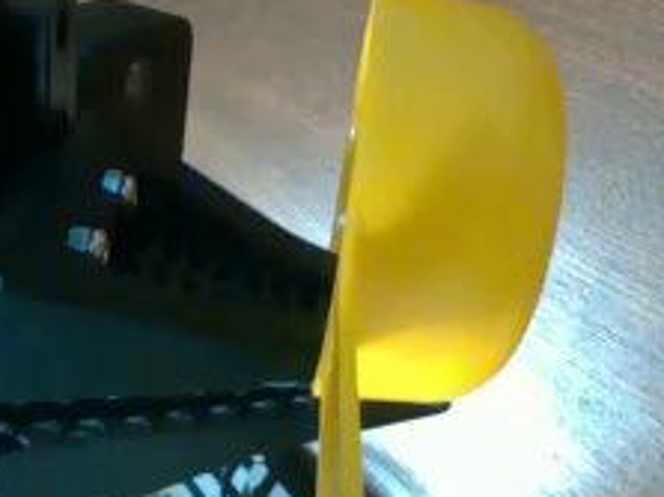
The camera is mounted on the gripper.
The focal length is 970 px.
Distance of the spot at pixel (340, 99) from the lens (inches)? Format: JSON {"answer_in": 18.4}
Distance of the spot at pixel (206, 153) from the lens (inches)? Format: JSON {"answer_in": 22.0}
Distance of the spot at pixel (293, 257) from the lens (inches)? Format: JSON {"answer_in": 6.3}
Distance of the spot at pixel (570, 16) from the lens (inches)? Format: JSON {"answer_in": 14.3}
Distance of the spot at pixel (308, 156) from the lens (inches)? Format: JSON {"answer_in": 19.0}
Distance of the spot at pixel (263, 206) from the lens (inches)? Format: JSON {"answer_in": 20.1}
